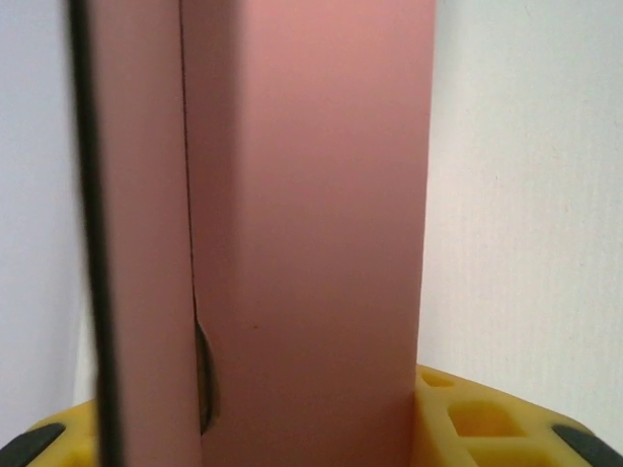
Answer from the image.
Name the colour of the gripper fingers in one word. Yellow
Estimate the camera's range to pixel (x=338, y=377). No need to be exact. Don't use digits. Three inches.
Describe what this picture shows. A close-up view of a smooth pinkish object with a dark seam running down it, with yellow gripper fingers at the bottom edge and a pale surface behind.
From this vantage point, how far off is pixel (x=514, y=248)? No need to be exact. Don't use digits. Eight inches.
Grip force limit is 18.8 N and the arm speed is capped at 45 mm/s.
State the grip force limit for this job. 18.8 N
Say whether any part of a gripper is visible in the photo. Yes, at the bottom.
how about the point at (x=310, y=195), is it farther than 5 inches from the camera
(yes/no) No.
How far does the camera sit from pixel (x=289, y=347)? No need to be exact. Don't use digits. Three inches.
